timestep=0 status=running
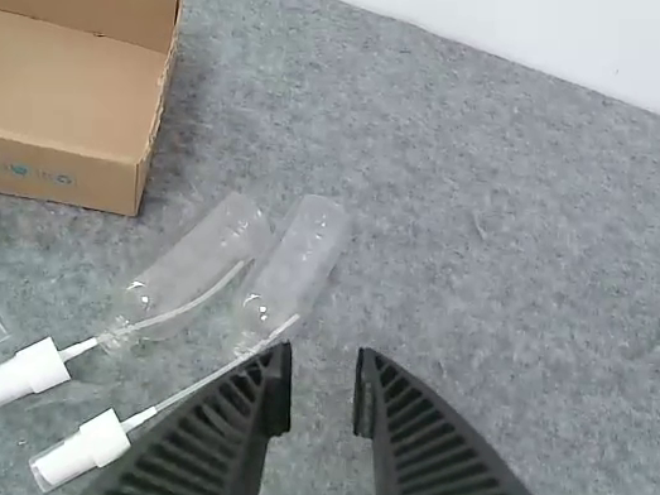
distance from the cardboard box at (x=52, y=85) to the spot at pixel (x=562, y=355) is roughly 38 cm
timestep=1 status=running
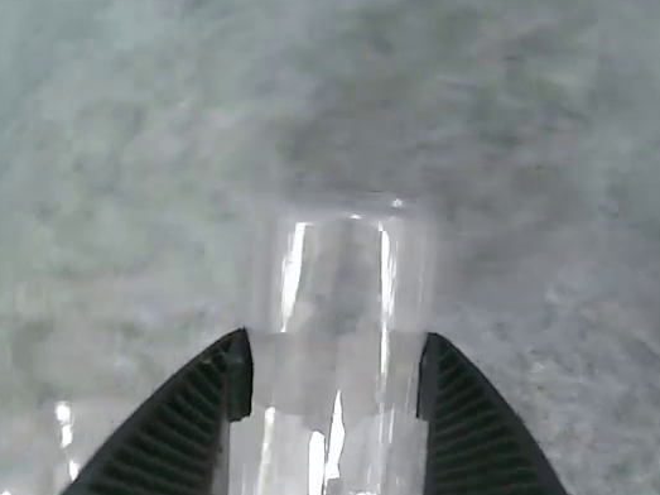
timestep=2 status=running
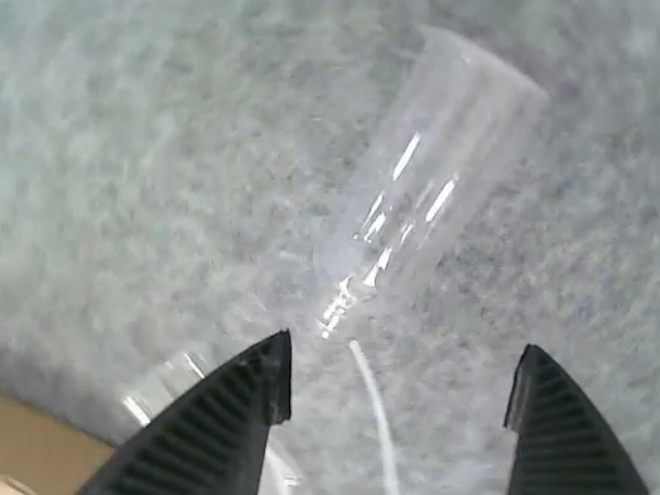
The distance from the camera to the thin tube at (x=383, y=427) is 25 cm.
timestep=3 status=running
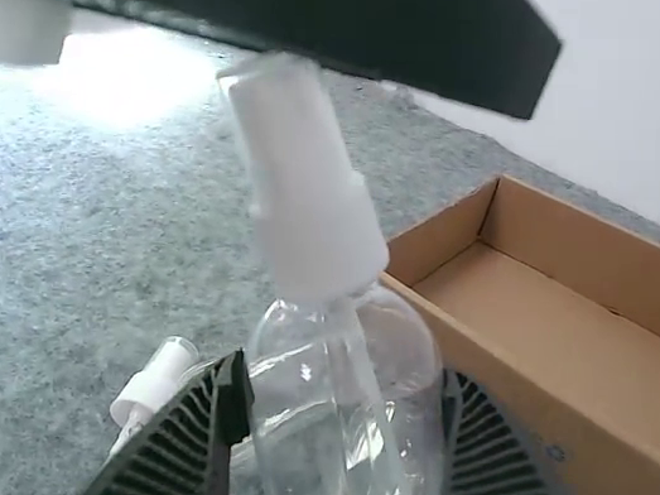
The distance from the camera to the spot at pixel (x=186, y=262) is 38 cm.
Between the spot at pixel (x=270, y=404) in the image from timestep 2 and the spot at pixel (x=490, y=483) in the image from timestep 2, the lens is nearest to the spot at pixel (x=270, y=404) in the image from timestep 2.
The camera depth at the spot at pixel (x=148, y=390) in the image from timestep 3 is 26 cm.
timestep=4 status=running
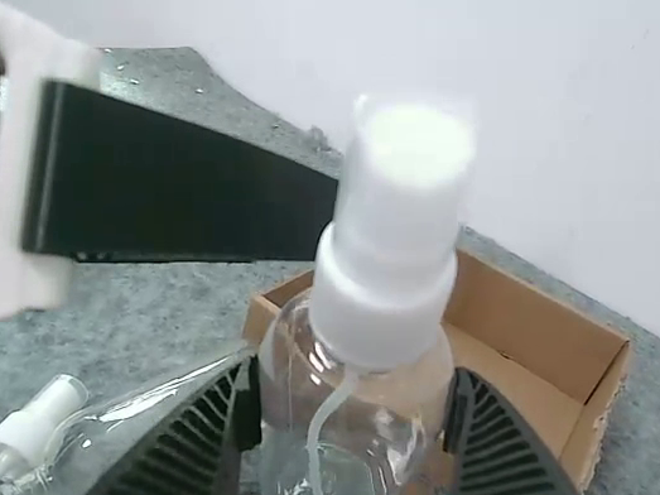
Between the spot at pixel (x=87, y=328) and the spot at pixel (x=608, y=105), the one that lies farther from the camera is the spot at pixel (x=608, y=105).
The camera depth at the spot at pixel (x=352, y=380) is 11 cm.
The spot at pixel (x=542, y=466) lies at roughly 9 cm from the camera.
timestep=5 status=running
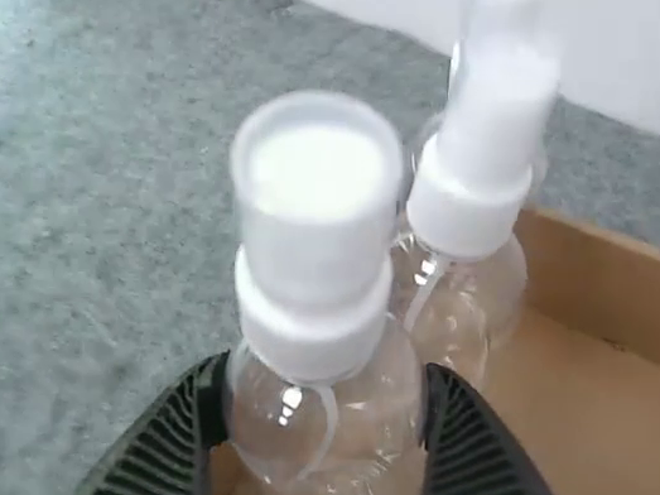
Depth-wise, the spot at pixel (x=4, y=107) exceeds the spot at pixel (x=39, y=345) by 11 cm.
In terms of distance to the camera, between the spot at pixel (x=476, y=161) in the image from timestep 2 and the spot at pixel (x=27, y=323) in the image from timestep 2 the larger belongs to the spot at pixel (x=27, y=323) in the image from timestep 2.
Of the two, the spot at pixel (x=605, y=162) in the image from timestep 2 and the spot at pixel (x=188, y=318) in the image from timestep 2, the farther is the spot at pixel (x=188, y=318) in the image from timestep 2.
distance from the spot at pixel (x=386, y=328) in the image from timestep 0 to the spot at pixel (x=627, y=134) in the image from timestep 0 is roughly 33 cm
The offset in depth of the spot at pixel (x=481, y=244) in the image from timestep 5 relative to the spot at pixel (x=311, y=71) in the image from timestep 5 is -25 cm.
